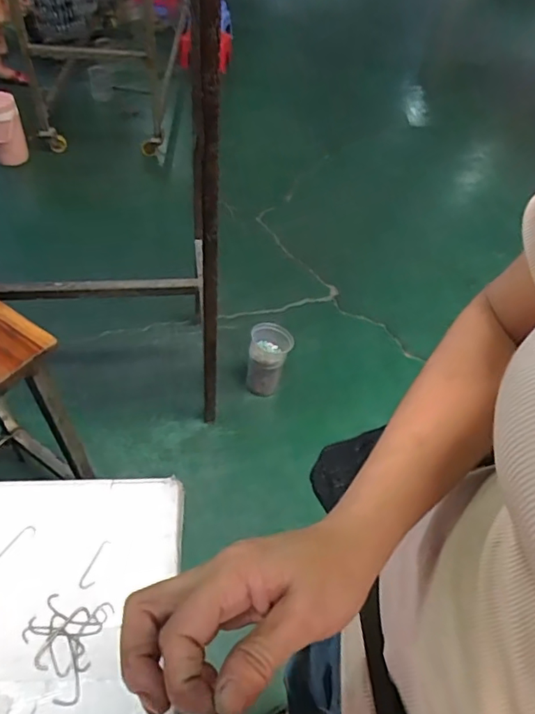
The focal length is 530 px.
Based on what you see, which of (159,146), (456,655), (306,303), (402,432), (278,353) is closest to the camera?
(456,655)

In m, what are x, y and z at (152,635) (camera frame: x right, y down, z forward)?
(-0.051, 0.124, 0.237)

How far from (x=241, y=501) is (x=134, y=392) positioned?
1.495 ft

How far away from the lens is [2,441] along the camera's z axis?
1.22 metres

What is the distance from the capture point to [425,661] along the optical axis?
0.953 feet

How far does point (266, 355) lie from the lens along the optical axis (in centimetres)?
143.8

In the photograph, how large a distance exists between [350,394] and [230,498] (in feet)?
1.70

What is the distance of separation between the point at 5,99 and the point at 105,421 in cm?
147.3

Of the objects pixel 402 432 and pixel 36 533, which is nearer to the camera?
pixel 402 432

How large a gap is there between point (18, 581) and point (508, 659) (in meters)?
0.36

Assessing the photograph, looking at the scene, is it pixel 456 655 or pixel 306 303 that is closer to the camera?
pixel 456 655

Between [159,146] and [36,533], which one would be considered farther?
[159,146]

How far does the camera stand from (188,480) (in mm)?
1281

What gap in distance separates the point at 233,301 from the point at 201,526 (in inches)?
31.59

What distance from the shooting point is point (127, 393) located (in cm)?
148.8

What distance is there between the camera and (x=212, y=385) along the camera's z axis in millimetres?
1396

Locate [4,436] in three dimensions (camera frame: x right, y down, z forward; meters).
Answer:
(-0.602, 0.181, 1.222)

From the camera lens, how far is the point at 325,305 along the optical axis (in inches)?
70.59

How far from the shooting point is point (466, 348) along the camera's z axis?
34.8 centimetres

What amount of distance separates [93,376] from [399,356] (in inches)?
37.00

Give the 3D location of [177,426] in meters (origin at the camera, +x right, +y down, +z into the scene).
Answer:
(-0.244, 0.188, 1.443)

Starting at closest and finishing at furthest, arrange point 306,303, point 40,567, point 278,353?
point 40,567, point 278,353, point 306,303

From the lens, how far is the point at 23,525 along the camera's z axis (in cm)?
45.1
